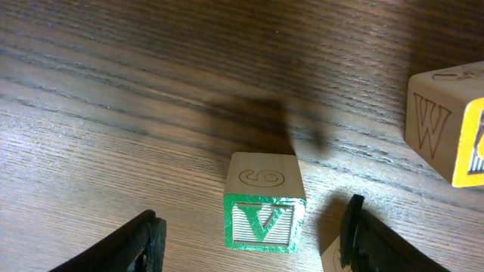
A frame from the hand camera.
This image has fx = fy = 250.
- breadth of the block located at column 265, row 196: 3cm
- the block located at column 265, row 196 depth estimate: 9cm
